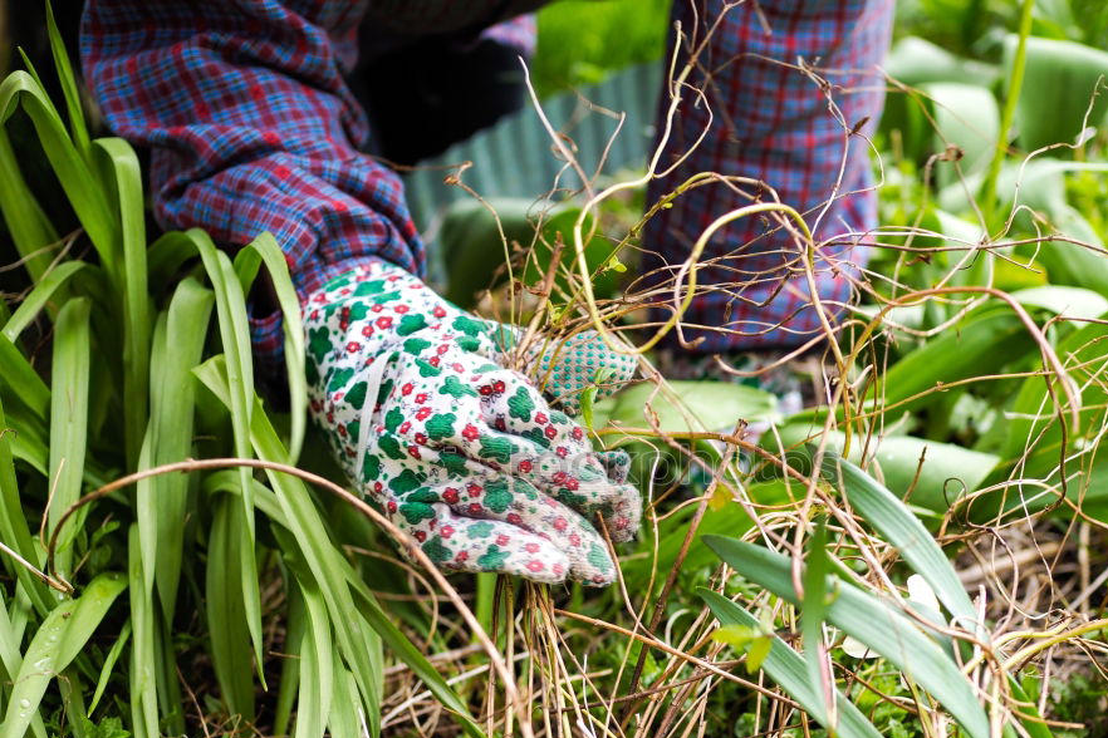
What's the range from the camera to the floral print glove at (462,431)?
65.7 cm
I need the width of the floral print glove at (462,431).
11.6 cm
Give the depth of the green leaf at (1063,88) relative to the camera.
103.9 cm
